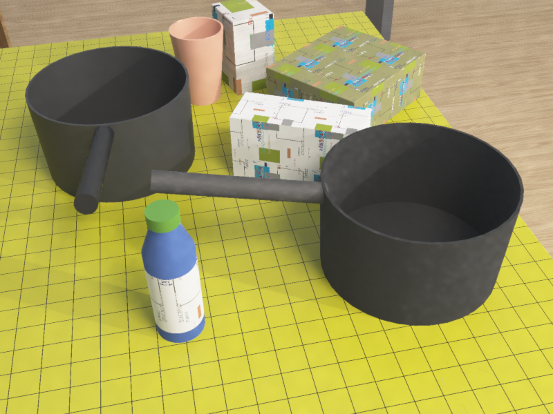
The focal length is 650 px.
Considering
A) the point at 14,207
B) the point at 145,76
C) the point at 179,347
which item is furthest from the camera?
the point at 145,76

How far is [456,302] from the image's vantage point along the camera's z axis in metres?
0.635

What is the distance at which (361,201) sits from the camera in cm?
78.0

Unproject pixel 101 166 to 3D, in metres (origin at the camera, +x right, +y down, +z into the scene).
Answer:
(-0.175, -0.040, 0.649)

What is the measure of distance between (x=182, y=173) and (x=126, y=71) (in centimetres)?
34.7

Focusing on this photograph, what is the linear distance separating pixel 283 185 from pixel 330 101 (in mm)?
272

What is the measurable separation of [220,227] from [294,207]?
95mm

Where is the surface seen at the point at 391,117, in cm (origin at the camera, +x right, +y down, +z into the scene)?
(16.8, -13.0, 94.4)

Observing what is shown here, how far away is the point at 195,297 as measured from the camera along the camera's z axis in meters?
0.614

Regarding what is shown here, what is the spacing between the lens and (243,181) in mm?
627

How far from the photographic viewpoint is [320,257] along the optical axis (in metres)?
0.726

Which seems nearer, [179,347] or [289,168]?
[179,347]

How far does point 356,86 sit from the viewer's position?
2.861ft

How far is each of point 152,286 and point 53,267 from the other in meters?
0.185

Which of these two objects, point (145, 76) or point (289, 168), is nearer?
point (289, 168)

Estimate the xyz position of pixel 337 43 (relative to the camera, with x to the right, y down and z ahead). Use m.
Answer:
(0.092, -0.245, 0.970)

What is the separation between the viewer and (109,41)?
1154mm

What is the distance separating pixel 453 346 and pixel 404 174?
0.731 ft

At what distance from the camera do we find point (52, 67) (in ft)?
2.786

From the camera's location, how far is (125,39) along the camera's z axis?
3.804 ft

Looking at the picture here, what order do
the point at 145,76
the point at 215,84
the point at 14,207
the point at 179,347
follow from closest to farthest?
the point at 179,347, the point at 14,207, the point at 145,76, the point at 215,84

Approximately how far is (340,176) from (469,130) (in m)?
1.483
